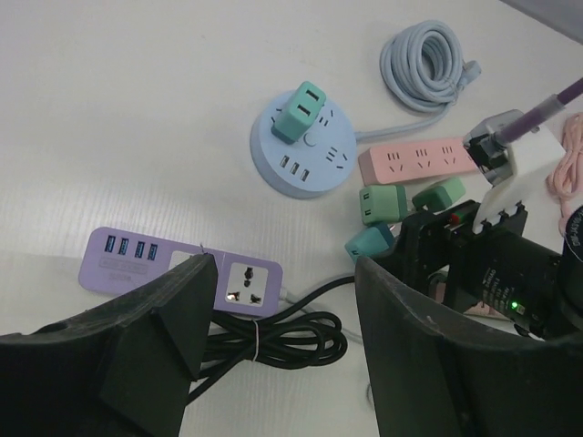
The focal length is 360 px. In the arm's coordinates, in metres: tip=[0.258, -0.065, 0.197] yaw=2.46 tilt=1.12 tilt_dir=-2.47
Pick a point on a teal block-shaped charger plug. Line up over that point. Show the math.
Teal block-shaped charger plug: pixel (444, 193)
Going straight down, the gripper lands at: (207, 275)
Error right in the image ≈ 0.249 m
Error up in the image ≈ 0.095 m
Image right, in the arm's axes = (cos(yaw), sin(yaw)) = (cos(2.46), sin(2.46)) = (-0.777, 0.630)
Image up, in the arm's axes = (-sin(yaw), cos(yaw)) = (-0.630, -0.777)
Move = error right × image right + error up × image up = 0.249 × (-0.777, 0.630) + 0.095 × (-0.630, -0.777) = (-0.253, 0.083) m
Goal = tip + move = (0.258, -0.065) + (-0.253, 0.083) = (0.005, 0.018) m
Distance to move = √((-0.253)² + 0.083²) = 0.266 m
Lined up already (within 0.02 m)? 0.266 ≥ 0.02, so no
